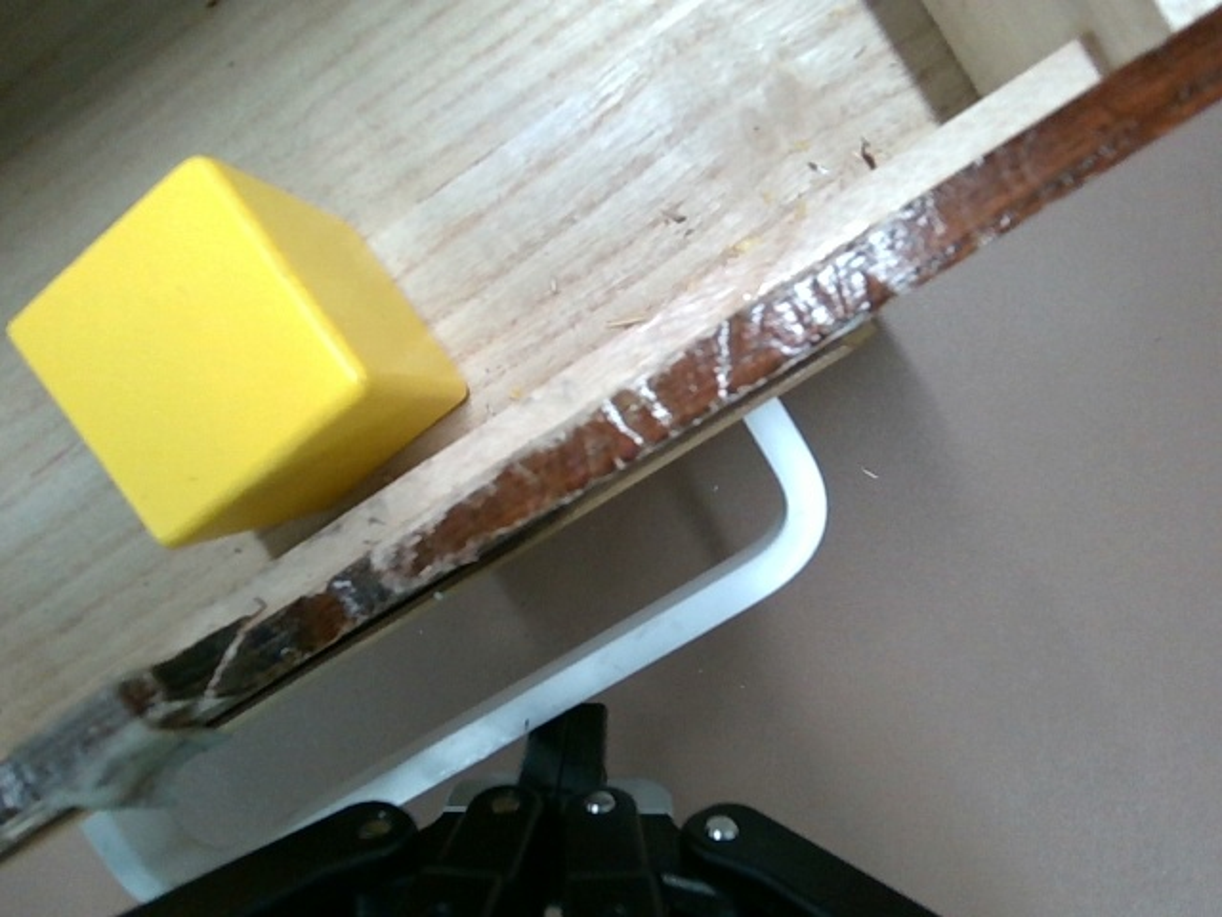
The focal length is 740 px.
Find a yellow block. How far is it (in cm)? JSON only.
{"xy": [231, 352], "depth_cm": 12.2}
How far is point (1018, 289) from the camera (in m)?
0.261
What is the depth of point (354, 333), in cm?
12.9
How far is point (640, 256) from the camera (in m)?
0.161
